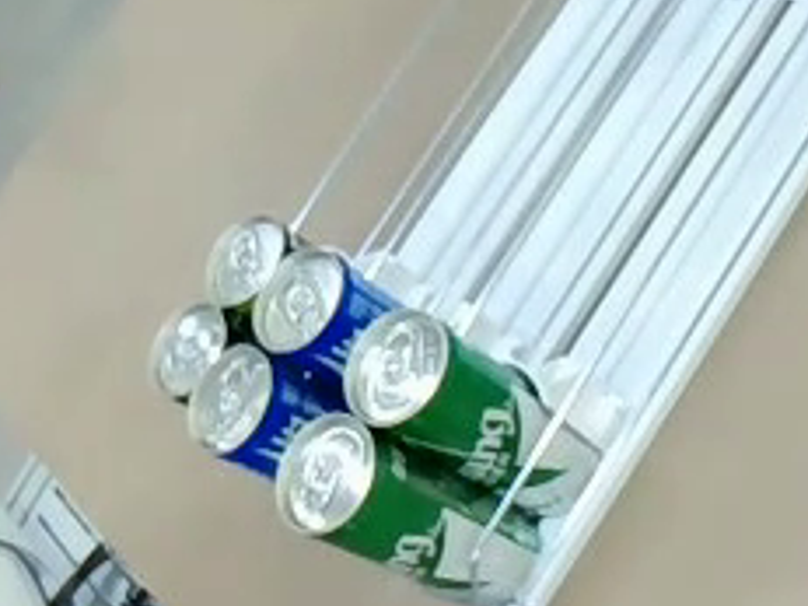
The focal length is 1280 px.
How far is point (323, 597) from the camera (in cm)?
66.9
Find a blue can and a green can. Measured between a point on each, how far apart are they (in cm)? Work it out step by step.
Blue can: at (313, 306), depth ~ 55.5 cm
Green can: at (470, 411), depth ~ 51.8 cm
Difference across the image ~ 8.4 cm
Depth difference = 55.5 - 51.8 = 3.7 cm
Total distance = sqrt(difference across the image**2 + depth difference**2) = sqrt(8.4**2 + 3.7**2) = 9.2 cm
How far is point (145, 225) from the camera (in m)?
0.90
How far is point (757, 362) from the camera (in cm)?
59.5
